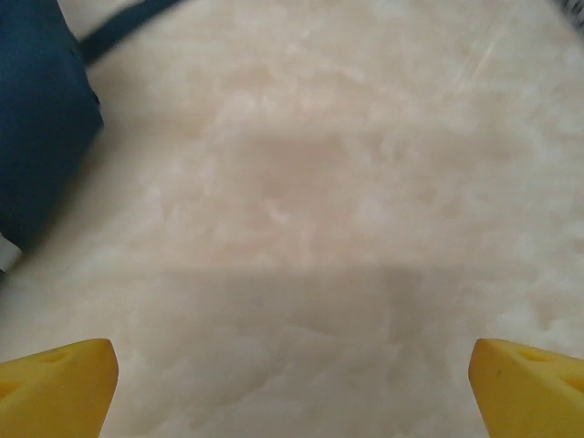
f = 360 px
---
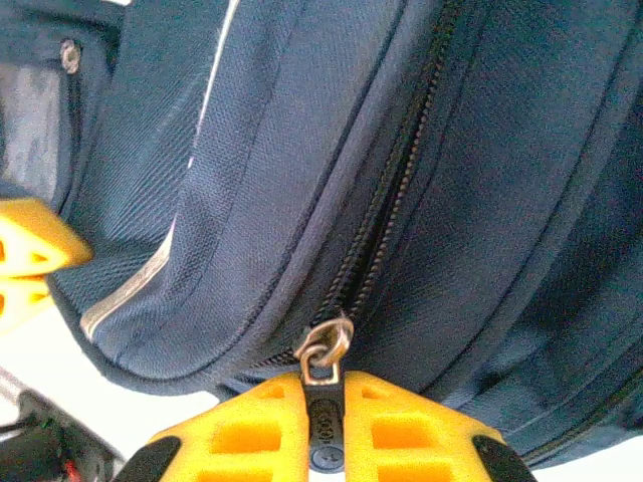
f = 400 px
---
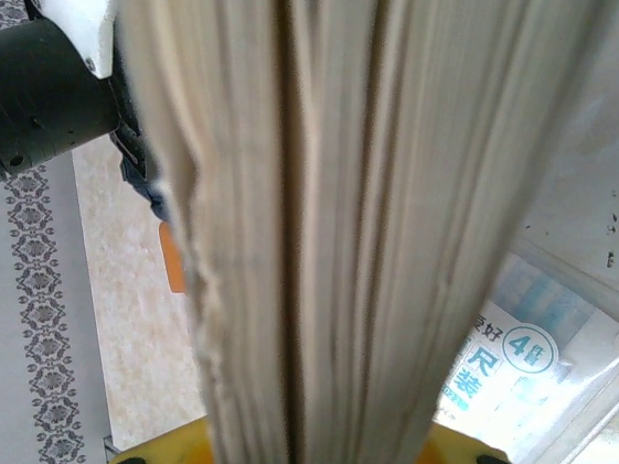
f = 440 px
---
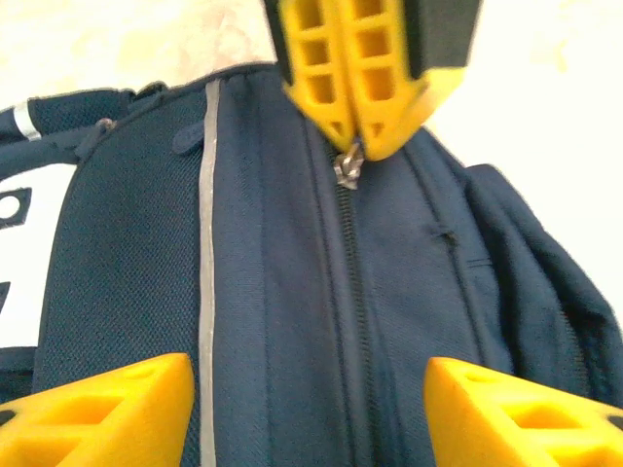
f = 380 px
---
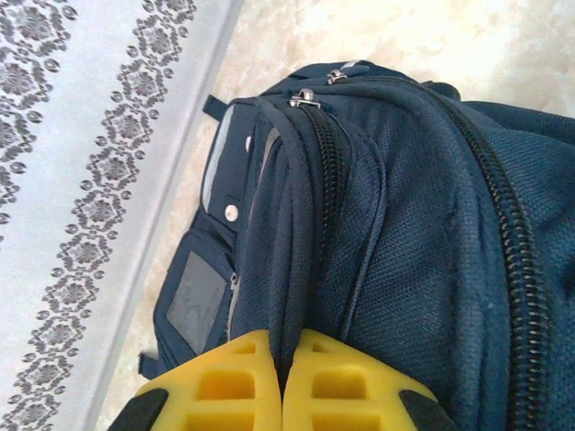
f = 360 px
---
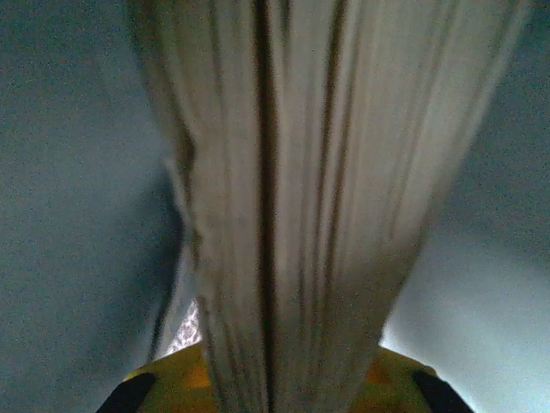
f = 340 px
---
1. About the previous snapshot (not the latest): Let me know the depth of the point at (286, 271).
Roughly 8.5 cm
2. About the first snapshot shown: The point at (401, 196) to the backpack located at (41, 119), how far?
Roughly 17.2 cm
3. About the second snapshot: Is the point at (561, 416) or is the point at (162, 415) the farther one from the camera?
The point at (162, 415)
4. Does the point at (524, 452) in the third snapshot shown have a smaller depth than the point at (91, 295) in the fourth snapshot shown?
Nope
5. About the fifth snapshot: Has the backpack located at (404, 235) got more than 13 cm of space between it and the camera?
Nope
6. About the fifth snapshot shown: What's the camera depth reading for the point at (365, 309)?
Roughly 9.0 cm
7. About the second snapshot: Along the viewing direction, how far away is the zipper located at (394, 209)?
Roughly 9.0 cm
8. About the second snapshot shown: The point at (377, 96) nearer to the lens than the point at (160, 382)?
Yep
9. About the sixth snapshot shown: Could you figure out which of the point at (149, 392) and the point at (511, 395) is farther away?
The point at (511, 395)
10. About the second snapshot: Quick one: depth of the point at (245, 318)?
Roughly 8.4 cm
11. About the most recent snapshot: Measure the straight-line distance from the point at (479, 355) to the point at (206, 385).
Roughly 15.1 cm
